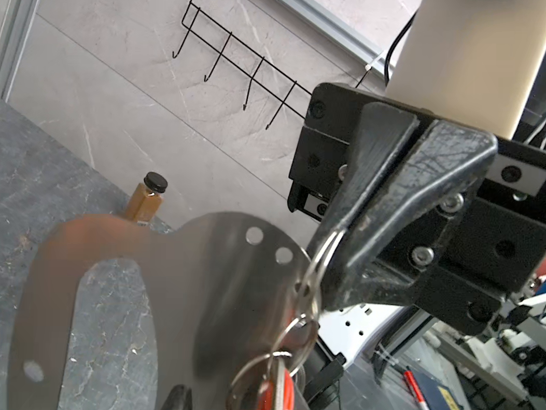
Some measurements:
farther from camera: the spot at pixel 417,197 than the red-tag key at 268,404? Yes.
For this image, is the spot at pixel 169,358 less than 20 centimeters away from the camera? Yes.
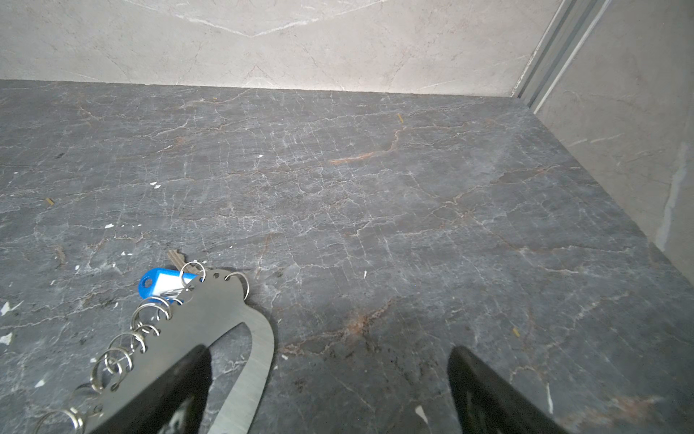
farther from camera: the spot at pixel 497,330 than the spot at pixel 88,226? No.
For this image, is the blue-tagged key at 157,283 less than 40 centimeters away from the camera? Yes.
